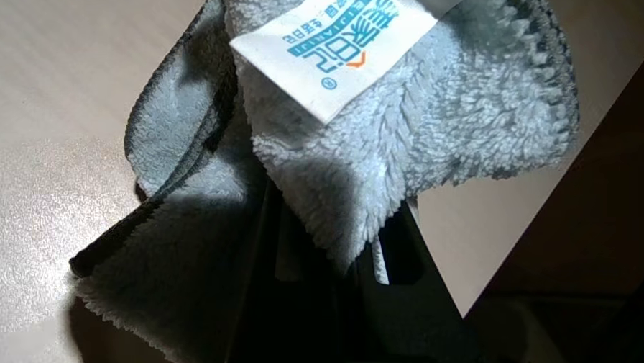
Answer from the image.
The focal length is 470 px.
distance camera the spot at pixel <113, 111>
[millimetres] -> approximately 239 mm
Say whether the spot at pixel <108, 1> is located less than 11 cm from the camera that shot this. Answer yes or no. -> no
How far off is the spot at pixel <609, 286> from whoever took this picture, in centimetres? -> approximately 86.8 cm
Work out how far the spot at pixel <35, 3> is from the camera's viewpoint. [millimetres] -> approximately 233 mm
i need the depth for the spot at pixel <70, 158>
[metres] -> approximately 0.227 m
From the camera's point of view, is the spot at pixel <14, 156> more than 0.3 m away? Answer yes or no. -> no
